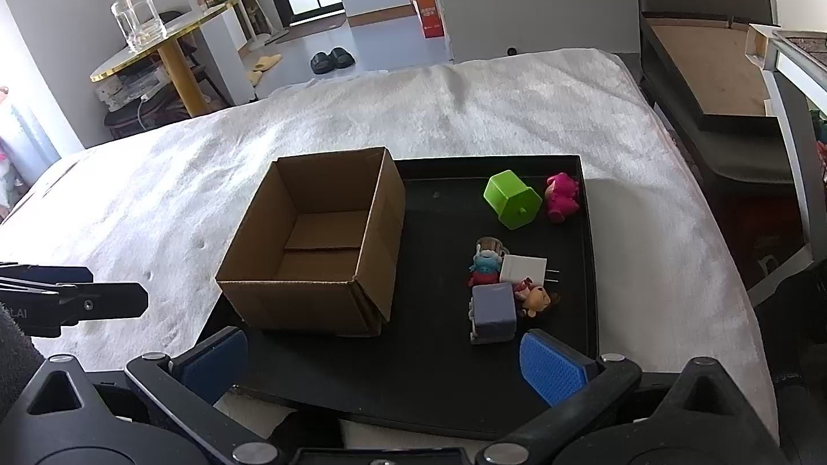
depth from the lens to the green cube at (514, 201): 42.0 centimetres
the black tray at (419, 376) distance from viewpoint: 35.2 centimetres
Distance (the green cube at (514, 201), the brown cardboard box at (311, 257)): 23.2 centimetres
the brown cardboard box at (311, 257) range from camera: 48.0 centimetres
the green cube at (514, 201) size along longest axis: 6.3 centimetres
